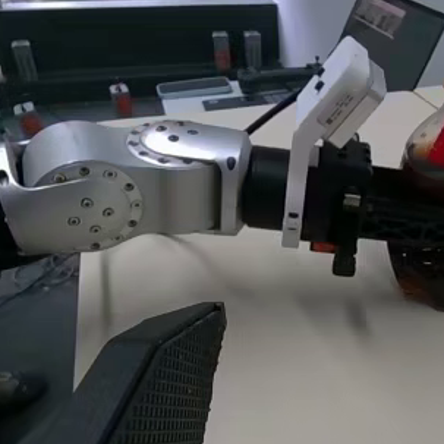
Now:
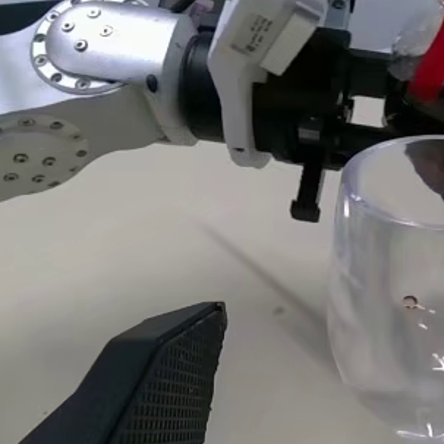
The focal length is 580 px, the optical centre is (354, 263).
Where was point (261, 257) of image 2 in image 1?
hidden
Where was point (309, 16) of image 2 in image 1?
moved
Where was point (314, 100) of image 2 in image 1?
moved
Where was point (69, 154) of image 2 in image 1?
moved
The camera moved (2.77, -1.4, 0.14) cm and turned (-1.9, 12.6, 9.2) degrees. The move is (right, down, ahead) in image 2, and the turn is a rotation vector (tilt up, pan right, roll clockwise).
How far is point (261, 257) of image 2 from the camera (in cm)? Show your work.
In image 1: hidden, so can't triangulate
Depth by eye: about 42.1 cm
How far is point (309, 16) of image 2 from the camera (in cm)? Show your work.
In image 1: it moved, so can't triangulate
Depth by eye: about 19.6 cm
